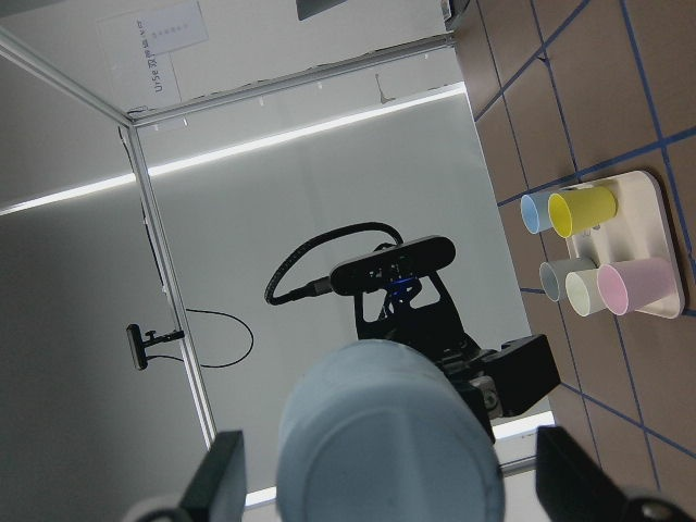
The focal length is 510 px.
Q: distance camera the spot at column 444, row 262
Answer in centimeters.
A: Around 34.2 cm.
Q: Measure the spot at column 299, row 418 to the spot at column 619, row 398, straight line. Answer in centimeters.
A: Somewhere around 101.5 cm.
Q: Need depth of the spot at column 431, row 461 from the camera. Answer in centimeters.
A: That's 13.9 cm.
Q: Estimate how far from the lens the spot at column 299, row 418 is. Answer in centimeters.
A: That's 14.8 cm.
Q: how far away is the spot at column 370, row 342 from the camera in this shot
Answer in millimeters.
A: Maybe 206 mm.
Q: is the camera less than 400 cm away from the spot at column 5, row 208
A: Yes
